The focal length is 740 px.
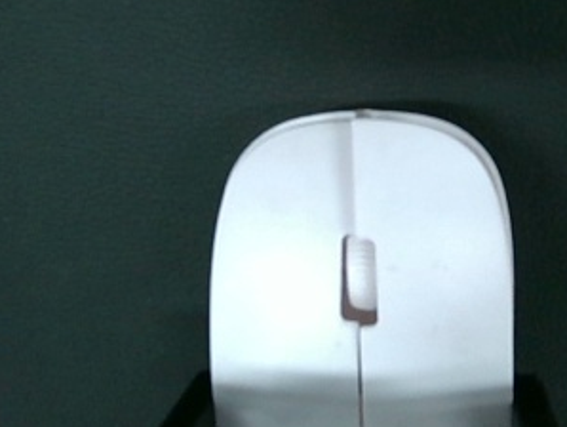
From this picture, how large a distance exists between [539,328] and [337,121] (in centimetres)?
7.3

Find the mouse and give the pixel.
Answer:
[364, 340]

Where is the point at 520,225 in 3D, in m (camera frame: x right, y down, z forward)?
(0.052, 0.003, 0.158)

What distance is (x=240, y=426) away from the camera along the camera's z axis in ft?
0.486

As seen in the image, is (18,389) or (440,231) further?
(18,389)

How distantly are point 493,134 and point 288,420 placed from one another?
0.232 feet

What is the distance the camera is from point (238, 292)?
0.142m

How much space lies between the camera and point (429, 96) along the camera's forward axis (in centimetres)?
15.2

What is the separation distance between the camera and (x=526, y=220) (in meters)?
0.157

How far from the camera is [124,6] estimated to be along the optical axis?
157mm

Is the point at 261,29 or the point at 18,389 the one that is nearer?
the point at 261,29

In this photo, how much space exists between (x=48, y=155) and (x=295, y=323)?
7.0 cm

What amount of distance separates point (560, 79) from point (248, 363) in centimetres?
8.4

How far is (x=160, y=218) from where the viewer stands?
172 mm

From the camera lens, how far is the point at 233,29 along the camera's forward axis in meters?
0.155

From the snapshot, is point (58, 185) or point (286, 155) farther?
point (58, 185)

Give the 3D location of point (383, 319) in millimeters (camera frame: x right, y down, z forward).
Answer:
(19, 19, 137)

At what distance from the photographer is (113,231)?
17.5 cm
